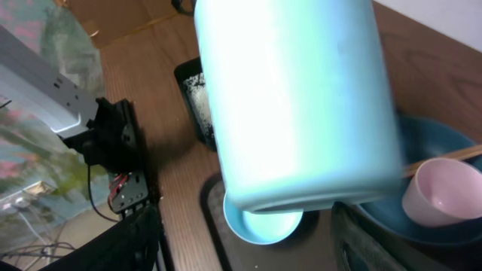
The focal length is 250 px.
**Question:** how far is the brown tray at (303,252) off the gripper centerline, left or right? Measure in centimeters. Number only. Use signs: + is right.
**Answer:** 9.4

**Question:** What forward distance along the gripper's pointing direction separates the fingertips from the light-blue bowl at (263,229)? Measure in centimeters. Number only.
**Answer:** 21.5

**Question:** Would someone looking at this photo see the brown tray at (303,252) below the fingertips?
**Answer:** yes

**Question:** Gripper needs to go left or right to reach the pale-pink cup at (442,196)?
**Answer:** right

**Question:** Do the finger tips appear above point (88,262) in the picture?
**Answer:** yes

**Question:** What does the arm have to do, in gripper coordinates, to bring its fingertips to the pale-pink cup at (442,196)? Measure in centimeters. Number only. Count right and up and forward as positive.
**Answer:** 26.5, -13.4, 18.4

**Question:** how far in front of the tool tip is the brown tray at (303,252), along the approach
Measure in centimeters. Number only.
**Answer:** 18.1

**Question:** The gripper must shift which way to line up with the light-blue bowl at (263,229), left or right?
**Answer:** right

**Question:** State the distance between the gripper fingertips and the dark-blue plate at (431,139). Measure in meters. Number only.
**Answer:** 0.432

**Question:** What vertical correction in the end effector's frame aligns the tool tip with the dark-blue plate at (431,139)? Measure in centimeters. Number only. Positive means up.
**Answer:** -10.0

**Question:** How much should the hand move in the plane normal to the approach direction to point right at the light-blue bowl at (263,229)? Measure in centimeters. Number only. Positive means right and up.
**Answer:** 3.8, -22.4

